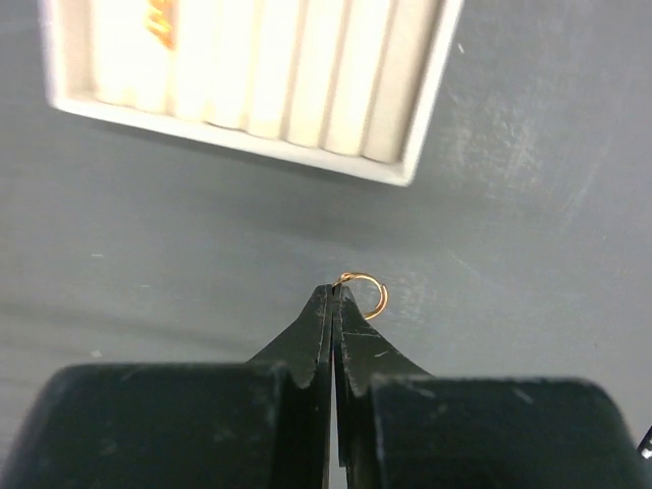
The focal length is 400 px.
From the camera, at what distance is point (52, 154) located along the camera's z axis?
183 millimetres

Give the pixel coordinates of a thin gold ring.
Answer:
[369, 295]

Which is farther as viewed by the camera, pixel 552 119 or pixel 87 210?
pixel 87 210

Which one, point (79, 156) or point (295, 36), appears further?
point (79, 156)

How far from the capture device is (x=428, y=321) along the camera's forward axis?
18.5 cm

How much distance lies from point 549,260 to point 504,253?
0.019m

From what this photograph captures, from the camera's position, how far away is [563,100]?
0.144 meters

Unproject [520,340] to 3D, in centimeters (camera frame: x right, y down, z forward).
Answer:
(8.7, 4.4, 18.1)

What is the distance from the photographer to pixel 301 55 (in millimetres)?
140

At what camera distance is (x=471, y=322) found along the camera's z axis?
0.181 m

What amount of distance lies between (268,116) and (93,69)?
0.069 metres

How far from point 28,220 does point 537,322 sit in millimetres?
251

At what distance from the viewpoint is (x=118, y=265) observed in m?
0.200

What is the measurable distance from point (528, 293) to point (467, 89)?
3.56 inches

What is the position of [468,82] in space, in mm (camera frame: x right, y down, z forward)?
(51, -61, 147)

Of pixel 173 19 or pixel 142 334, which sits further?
pixel 142 334

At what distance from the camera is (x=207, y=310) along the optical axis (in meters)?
0.201

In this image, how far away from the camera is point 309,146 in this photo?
14.8 cm
